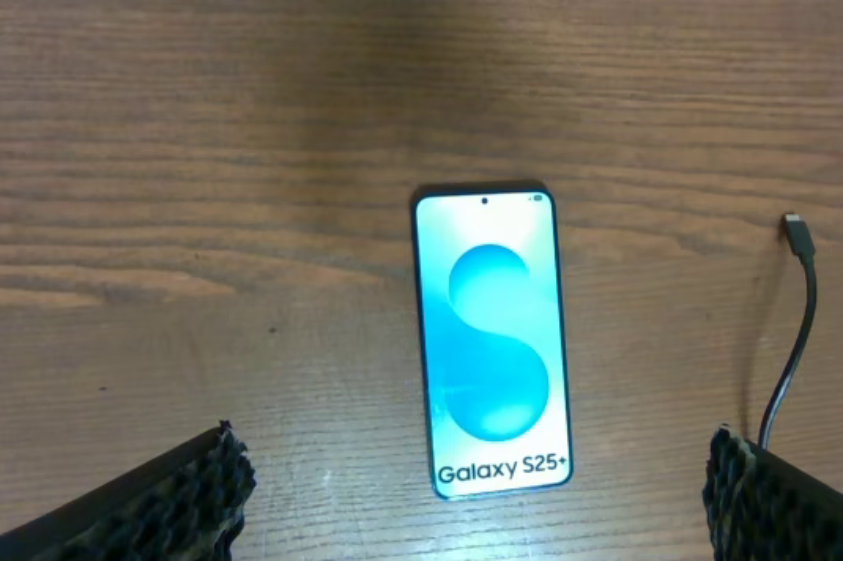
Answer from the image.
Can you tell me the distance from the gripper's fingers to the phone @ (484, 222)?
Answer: The fingertips are 183 millimeters from the phone.
